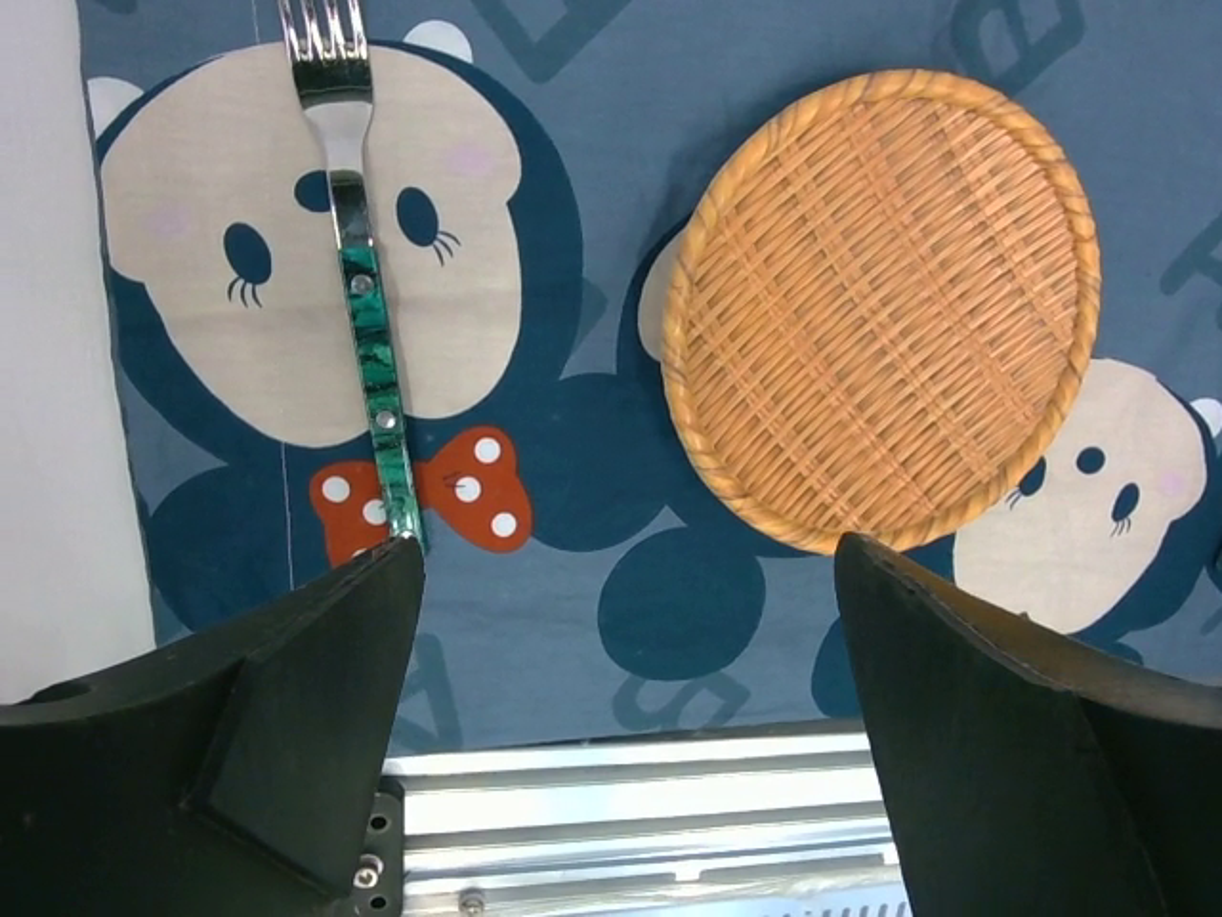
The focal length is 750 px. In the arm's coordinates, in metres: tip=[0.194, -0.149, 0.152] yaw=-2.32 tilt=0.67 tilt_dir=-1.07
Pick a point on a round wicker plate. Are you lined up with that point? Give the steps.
Round wicker plate: at (881, 323)
Going straight down, the gripper lands at: (540, 427)
Gap right in the picture ≈ 0.134 m
Gap up in the picture ≈ 0.035 m
Picture right, in the arm's axes = (cos(yaw), sin(yaw)) = (cos(-2.32), sin(-2.32)) = (-0.681, -0.732)
Picture up, in the arm's axes = (-sin(yaw), cos(yaw)) = (0.732, -0.681)
Move = gap right × picture right + gap up × picture up = 0.134 × (-0.681, -0.732) + 0.035 × (0.732, -0.681) = (-0.066, -0.122) m
Target = tip + move = (0.194, -0.149) + (-0.066, -0.122) = (0.128, -0.271) m
Length of the move = √((-0.066)² + (-0.122)²) = 0.139 m
Lined up (within 0.02 m)? 0.139 ≥ 0.02, so no
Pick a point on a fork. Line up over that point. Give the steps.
Fork: at (333, 77)
Going straight down, the gripper lands at: (540, 427)
Gap right in the picture ≈ -0.062 m
Gap up in the picture ≈ 0.117 m
Picture right, in the arm's axes = (cos(yaw), sin(yaw)) = (cos(-2.32), sin(-2.32)) = (-0.681, -0.732)
Picture up, in the arm's axes = (-sin(yaw), cos(yaw)) = (0.732, -0.681)
Move = gap right × picture right + gap up × picture up = -0.062 × (-0.681, -0.732) + 0.117 × (0.732, -0.681) = (0.128, -0.034) m
Target = tip + move = (0.194, -0.149) + (0.128, -0.034) = (0.322, -0.183) m
Length of the move = √(0.128² + (-0.034)²) = 0.132 m
Lined up before the move (within 0.02 m)? 0.132 ≥ 0.02, so no
